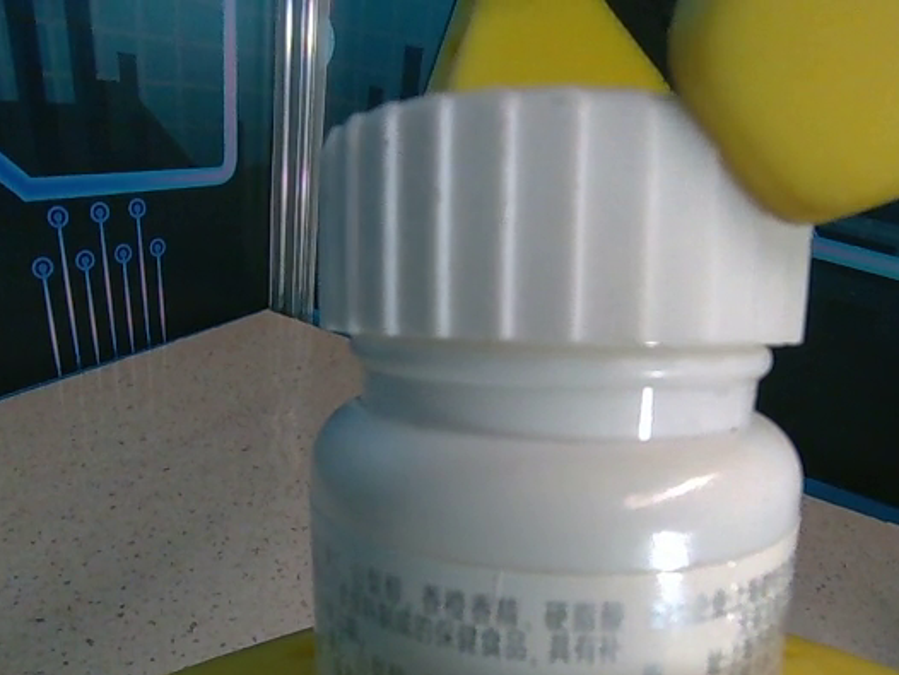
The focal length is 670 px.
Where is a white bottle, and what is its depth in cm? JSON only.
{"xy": [558, 491], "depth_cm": 4.2}
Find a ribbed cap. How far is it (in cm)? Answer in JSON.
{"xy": [551, 214], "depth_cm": 4.0}
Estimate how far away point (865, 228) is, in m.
0.566
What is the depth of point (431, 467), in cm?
4.4
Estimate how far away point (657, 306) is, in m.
0.043
